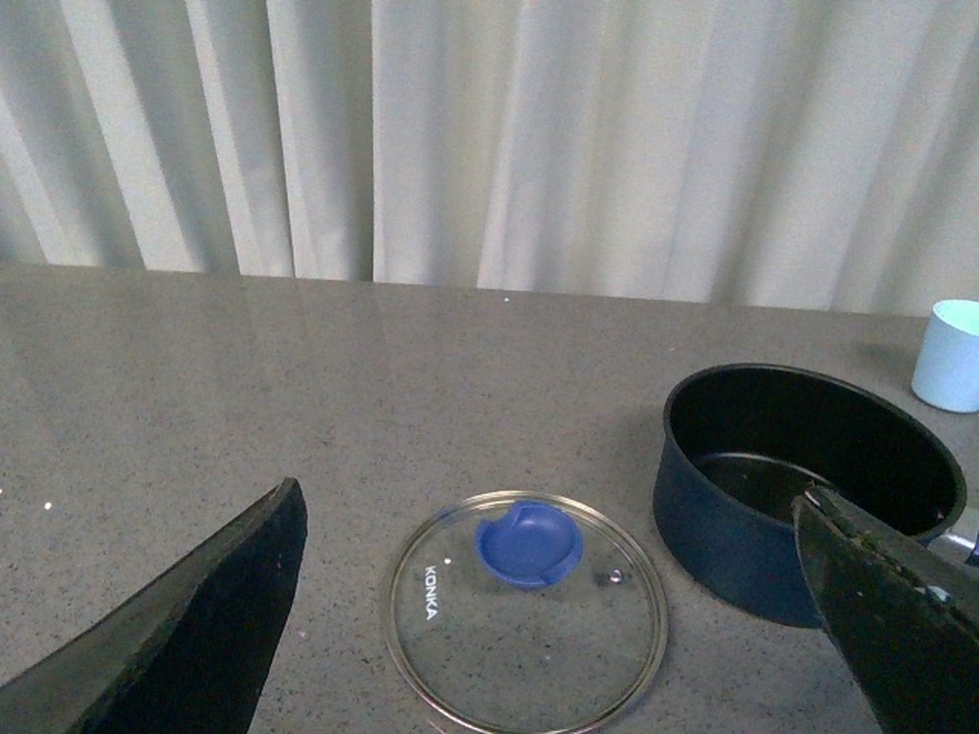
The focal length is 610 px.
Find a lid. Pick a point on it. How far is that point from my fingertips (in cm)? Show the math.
Where the fingertips would meet: pixel (541, 504), depth ≈ 10.2 cm
Lid: pixel (525, 612), depth ≈ 35.3 cm
Forward = object depth - fingertip depth = 35.3 - 10.2 = 25.1 cm
Right of the fingertips ≈ 1.3 cm
Down from the fingertips ≈ 11.6 cm
Total distance = sqrt(forward^2 + right^2 + down^2) = sqrt(25.1^2 + 1.3^2 + 11.6^2) = 27.7 cm
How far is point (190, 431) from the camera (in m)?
0.500
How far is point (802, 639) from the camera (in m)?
0.343
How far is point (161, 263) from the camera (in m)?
0.761
